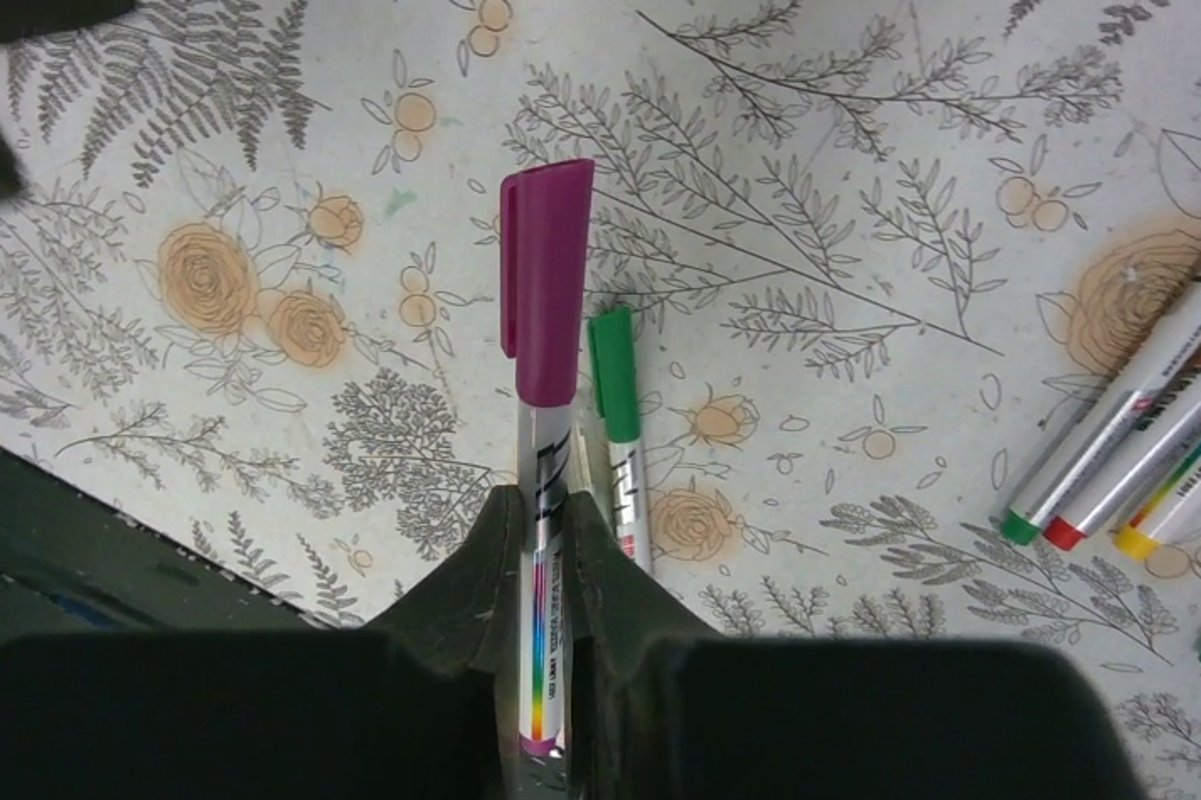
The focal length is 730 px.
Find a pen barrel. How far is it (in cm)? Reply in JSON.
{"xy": [629, 464], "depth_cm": 23.1}
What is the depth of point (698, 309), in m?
0.22
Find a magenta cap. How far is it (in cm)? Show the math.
Location: (544, 218)
Opposite edges: (529, 402), (548, 166)
Size in the image = √((548 - 529)² + (402 - 166)²) = 237 px
Physical size ≈ 3.9 cm
Depth = focal length × physical size / size in the image = 730 × 3.9 / 237 = 12.0 cm
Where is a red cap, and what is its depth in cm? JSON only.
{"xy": [1060, 534], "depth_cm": 20.8}
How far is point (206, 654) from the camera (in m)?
0.03
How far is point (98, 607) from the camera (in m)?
0.32
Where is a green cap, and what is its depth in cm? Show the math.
Location: (608, 329)
Opposite edges: (608, 311), (620, 442)
Size in the image = √((620 - 608)² + (442 - 311)²) = 132 px
Physical size ≈ 4.1 cm
Depth = focal length × physical size / size in the image = 730 × 4.1 / 132 = 22.7 cm
